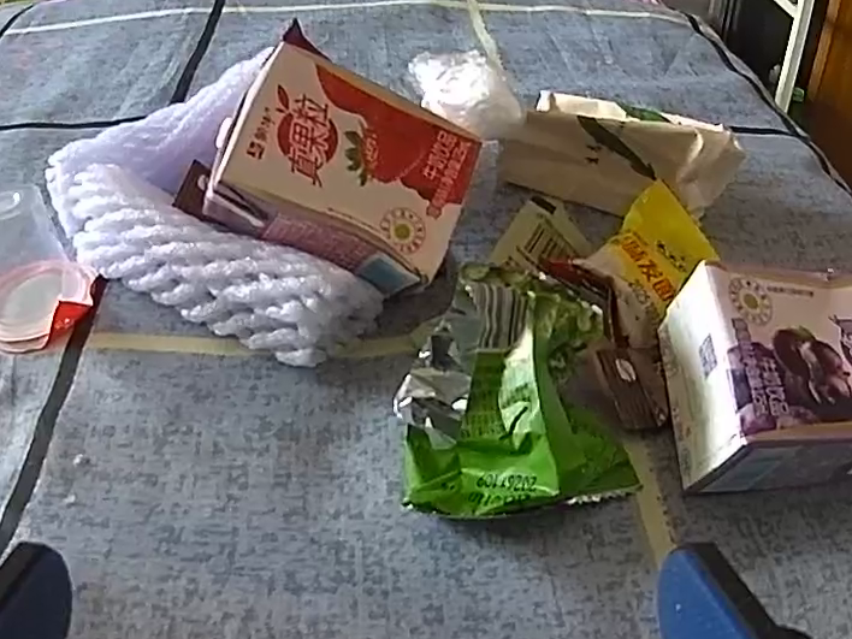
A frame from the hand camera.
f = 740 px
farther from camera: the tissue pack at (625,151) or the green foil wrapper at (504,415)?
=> the tissue pack
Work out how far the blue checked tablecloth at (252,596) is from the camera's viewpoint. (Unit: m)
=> ~0.161 m
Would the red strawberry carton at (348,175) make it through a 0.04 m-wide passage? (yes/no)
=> no
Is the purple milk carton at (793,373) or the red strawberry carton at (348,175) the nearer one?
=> the purple milk carton
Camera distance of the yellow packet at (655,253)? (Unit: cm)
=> ~21.4 cm
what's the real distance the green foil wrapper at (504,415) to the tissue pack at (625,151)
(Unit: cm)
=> ~13.2 cm
